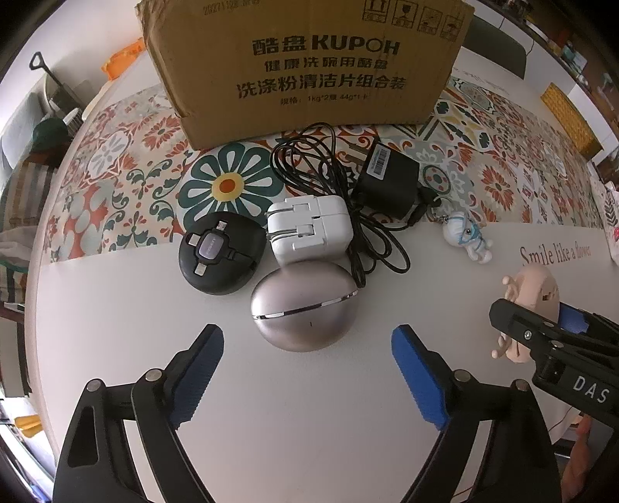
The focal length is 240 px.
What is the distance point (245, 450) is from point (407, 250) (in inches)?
7.32

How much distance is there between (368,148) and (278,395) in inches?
8.24

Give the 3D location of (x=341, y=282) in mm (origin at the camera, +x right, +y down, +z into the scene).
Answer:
(19, 11, 132)

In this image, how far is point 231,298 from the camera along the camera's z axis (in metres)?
0.153

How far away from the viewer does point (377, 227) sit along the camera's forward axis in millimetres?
154

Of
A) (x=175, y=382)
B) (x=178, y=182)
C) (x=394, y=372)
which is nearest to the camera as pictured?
(x=175, y=382)

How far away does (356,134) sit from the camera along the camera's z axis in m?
0.196

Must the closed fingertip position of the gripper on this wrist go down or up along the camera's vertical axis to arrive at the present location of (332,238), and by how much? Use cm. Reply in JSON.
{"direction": "up", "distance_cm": 4.7}

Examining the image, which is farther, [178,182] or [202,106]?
[178,182]

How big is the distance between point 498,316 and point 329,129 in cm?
20.5

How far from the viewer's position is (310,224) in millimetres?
121

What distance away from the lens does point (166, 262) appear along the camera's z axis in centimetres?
15.9

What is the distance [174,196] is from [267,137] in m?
0.097

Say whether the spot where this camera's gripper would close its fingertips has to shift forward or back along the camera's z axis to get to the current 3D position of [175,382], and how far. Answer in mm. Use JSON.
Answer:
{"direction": "back", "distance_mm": 67}

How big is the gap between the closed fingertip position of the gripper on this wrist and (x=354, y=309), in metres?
0.029

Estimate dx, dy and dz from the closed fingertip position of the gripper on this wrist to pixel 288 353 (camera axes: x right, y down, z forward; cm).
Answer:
(-1.2, 2.3, 1.3)

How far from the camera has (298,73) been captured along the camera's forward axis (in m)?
0.129

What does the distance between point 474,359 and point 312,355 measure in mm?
130

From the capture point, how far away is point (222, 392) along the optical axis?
0.443 feet

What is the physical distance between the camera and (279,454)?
12.3 cm

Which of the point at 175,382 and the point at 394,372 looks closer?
the point at 175,382

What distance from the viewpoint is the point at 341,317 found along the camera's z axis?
12.6 cm

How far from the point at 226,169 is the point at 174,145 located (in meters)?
0.080

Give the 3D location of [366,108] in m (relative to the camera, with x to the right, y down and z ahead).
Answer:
(0.053, -0.135, 0.173)

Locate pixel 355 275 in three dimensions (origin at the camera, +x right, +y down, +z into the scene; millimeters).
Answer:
(32, 8, 154)

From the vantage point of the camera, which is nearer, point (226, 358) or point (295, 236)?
point (295, 236)

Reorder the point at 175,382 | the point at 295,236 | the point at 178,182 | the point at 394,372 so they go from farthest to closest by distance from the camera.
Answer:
the point at 178,182
the point at 394,372
the point at 295,236
the point at 175,382
